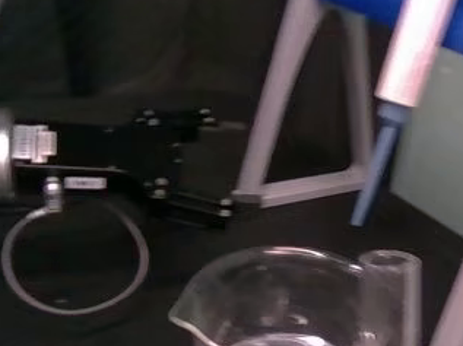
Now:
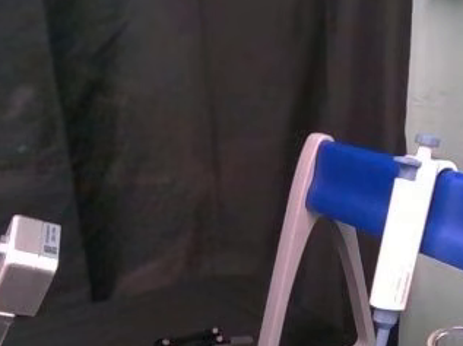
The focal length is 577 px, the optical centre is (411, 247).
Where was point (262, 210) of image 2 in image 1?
[260, 23]
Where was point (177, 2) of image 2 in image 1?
out of view
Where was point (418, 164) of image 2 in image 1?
out of view
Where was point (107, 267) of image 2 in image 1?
[87, 61]
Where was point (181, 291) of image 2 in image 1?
[168, 99]
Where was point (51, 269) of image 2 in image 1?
out of view
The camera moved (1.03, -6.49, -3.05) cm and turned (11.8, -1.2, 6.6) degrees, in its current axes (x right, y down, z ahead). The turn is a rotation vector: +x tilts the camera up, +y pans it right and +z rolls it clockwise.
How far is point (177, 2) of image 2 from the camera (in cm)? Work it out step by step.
Match in image 1: out of view, so can't triangulate
Estimated depth ~ 75.2 cm
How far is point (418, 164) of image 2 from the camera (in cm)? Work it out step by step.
Match in image 1: out of view, so can't triangulate
Estimated depth ~ 43.3 cm
